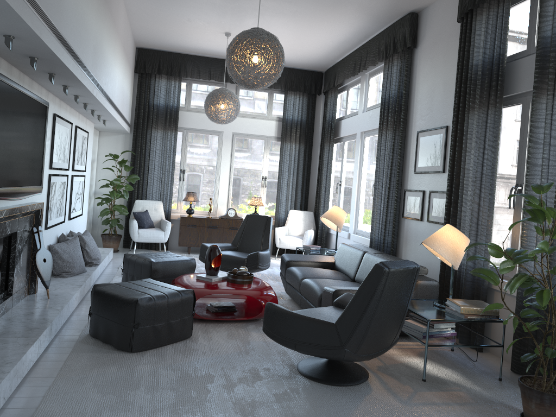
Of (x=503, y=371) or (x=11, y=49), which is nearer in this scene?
(x=11, y=49)

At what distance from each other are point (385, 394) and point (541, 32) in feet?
8.90

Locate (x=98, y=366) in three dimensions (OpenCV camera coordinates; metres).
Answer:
(-1.12, 1.10, 2.98)

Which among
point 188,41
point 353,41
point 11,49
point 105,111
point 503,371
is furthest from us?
point 188,41

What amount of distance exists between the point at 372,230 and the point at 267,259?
4.57 ft

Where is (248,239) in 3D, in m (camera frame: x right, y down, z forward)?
(-0.38, 0.64, 6.16)

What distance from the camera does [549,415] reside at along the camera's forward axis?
2552 mm

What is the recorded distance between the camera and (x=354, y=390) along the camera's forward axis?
2.92 metres

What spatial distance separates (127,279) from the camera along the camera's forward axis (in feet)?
16.5

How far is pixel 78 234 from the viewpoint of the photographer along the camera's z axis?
18.6ft

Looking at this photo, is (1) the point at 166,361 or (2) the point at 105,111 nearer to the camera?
(1) the point at 166,361

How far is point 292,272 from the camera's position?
500cm

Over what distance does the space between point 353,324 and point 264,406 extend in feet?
2.18

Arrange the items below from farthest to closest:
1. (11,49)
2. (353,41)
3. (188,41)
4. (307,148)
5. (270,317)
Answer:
(307,148), (188,41), (353,41), (270,317), (11,49)

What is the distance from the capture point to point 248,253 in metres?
5.84

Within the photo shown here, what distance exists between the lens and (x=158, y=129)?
26.1 ft

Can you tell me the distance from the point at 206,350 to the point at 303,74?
19.7 ft

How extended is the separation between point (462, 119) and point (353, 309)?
2377 mm

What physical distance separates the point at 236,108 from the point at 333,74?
2061 millimetres

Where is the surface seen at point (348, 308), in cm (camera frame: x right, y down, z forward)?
(41, 69, 279)

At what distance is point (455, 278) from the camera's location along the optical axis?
4266 millimetres

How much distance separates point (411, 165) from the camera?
539cm

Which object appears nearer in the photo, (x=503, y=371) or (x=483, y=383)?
(x=483, y=383)
